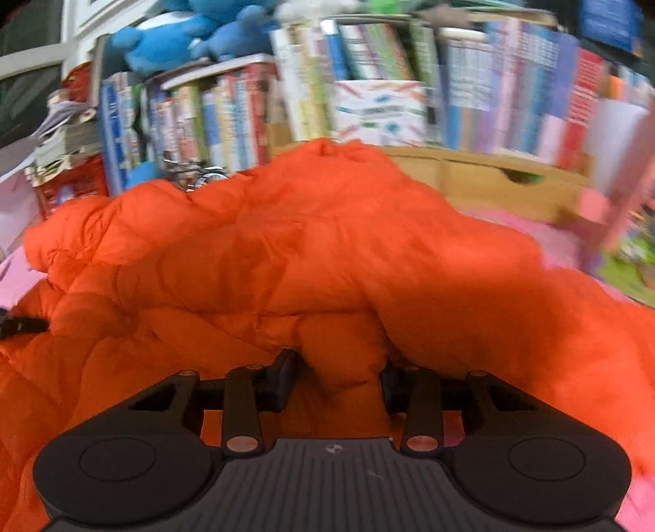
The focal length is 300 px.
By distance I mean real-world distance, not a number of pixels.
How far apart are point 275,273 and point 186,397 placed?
0.08 m

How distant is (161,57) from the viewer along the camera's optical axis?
0.35m

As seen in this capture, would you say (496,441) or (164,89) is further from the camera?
(164,89)

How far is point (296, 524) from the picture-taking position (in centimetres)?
3.5

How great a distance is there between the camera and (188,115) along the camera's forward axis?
0.42 m

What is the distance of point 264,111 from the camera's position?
387mm

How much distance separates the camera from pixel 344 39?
0.35 m

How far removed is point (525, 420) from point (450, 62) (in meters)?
0.43

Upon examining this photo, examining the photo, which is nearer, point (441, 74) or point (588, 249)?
point (588, 249)

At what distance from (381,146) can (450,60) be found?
6.44 inches

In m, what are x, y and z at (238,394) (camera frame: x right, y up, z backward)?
(-0.025, -0.030, -0.075)

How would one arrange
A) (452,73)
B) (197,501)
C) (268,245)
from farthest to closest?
1. (452,73)
2. (268,245)
3. (197,501)

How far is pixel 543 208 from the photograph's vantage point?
0.35m

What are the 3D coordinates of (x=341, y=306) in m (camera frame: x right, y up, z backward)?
(0.003, -0.011, -0.125)

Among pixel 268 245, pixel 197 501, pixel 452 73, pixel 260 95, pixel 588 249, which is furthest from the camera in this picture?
pixel 260 95

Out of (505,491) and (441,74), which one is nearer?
(505,491)

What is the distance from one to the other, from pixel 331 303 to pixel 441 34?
1.346 ft

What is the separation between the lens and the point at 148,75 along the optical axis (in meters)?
0.38

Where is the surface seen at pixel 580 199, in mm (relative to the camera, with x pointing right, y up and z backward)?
(280, 92, -255)

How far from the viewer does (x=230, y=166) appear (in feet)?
1.55

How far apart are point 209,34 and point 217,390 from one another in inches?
21.39

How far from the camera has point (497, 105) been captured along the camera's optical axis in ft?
1.06

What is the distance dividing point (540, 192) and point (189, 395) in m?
0.45
